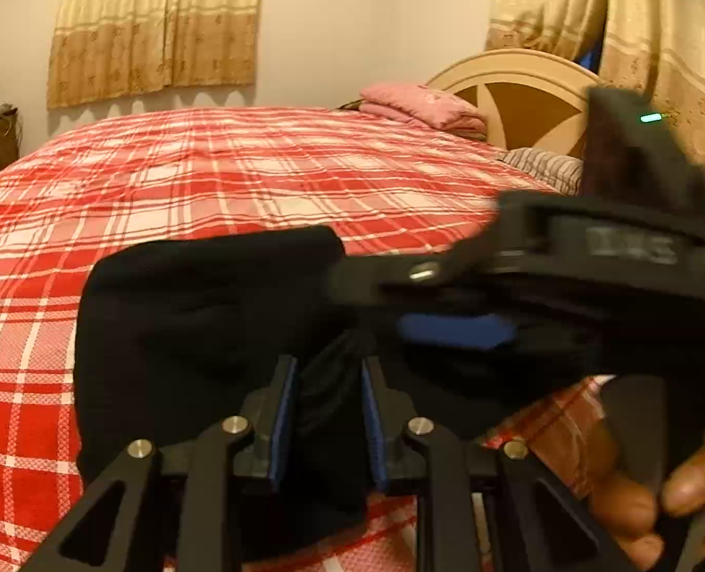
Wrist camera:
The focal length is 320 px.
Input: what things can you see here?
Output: a bed, black cloth, curtains, a headboard, pink bedding, a striped pillow, grippers and a hand
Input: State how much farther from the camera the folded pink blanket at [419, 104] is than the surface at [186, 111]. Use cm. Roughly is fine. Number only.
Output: 24
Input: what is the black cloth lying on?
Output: the red plaid bedspread
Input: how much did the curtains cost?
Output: i can't tell what the curtains cost from a photo.
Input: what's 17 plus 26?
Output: it's 43
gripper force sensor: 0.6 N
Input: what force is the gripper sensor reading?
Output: the gripper force sensor reads 0.6 N.
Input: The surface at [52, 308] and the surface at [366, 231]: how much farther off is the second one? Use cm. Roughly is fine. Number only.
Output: 16
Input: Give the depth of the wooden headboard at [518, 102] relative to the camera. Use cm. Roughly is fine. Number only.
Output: 117
